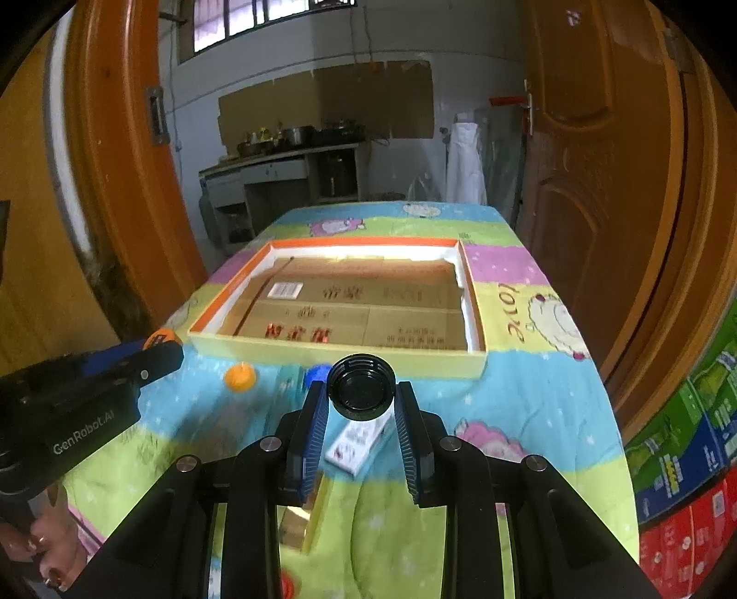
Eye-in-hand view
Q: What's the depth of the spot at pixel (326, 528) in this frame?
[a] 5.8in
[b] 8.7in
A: [a] 5.8in
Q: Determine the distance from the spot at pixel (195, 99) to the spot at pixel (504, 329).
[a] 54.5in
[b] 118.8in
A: [b] 118.8in
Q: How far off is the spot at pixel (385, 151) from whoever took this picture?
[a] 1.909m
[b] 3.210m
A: [a] 1.909m
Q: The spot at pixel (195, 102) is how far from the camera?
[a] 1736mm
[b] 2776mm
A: [a] 1736mm
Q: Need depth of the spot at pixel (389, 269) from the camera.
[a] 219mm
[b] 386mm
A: [b] 386mm
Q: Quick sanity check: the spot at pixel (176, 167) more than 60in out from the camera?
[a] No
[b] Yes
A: [b] Yes
